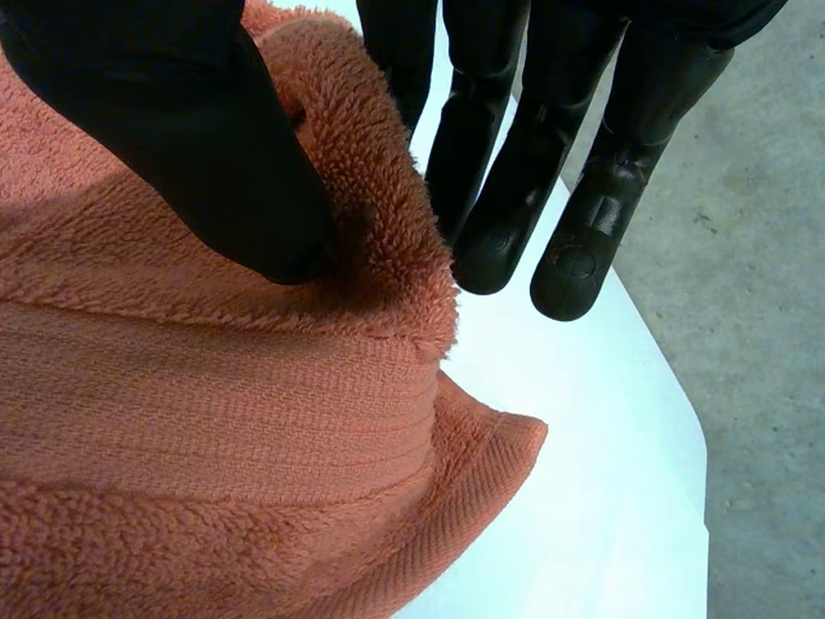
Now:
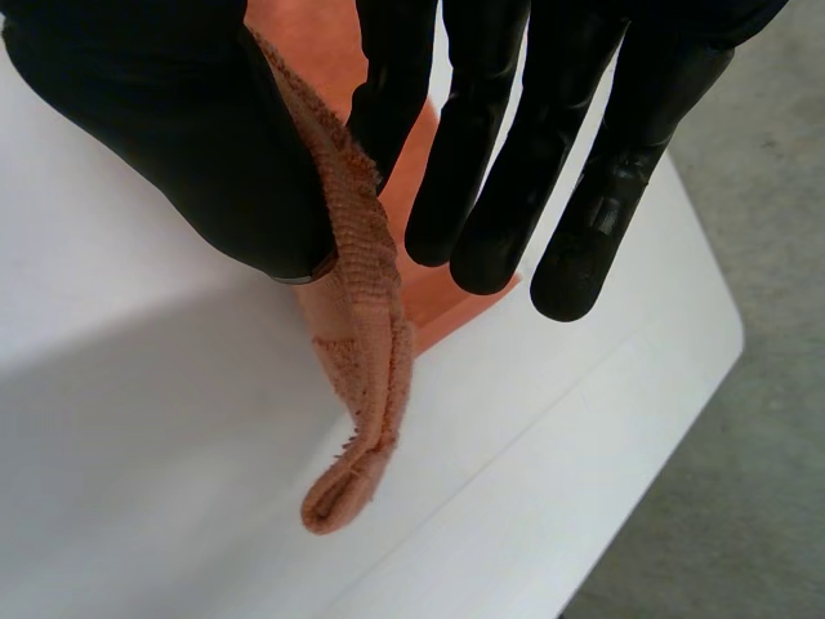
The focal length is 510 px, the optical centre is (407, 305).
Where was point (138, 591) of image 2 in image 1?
out of view
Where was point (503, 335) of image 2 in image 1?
[489, 570]
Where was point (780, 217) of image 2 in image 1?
[724, 296]
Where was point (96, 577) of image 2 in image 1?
out of view
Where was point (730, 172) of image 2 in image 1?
[663, 249]
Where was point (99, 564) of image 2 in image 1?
out of view
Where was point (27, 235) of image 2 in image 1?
out of view
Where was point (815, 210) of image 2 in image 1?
[760, 288]
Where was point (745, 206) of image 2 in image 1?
[684, 287]
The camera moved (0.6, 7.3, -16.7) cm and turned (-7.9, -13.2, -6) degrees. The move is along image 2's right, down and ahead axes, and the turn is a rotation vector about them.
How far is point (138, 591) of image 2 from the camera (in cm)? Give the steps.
Match in image 1: out of view, so can't triangulate
Estimated depth: about 22.5 cm
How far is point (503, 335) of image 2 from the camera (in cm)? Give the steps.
Match in image 1: (489, 570)
Lens distortion: small
Without the rotation = (489, 570) rotated by (7.9, 13.2, 6) degrees = (582, 511)
Parallax in y = 511 - 335 = 176 px
Pixels from centre = 511 - 305 = 206 px
Depth = (focal length * move down - pixels from centre * move ahead) / parallax = (510 * 7.3 - 206 * (-16.7)) / 176 = (3723 - (-3440.2)) / 176 = 7163.2 / 176 = 40.7 cm
